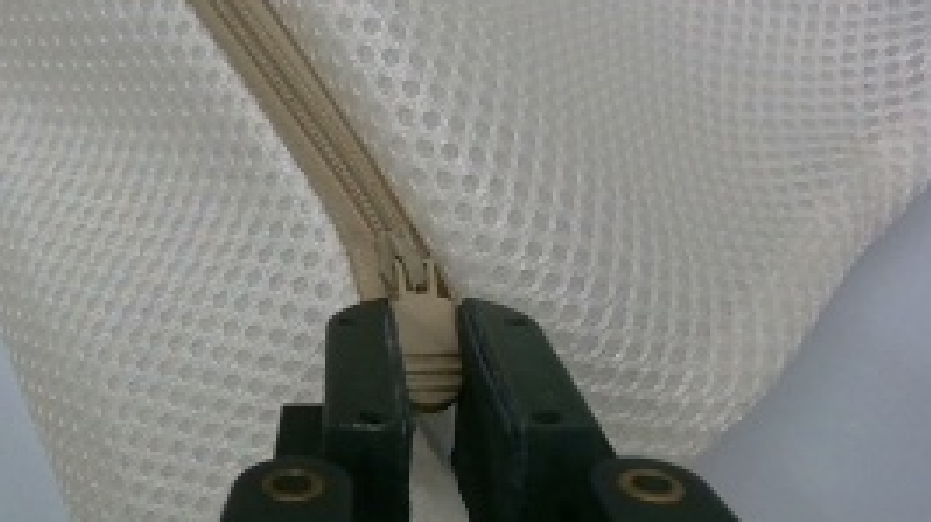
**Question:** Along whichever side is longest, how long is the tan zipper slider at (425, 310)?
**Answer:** 0.022 m.

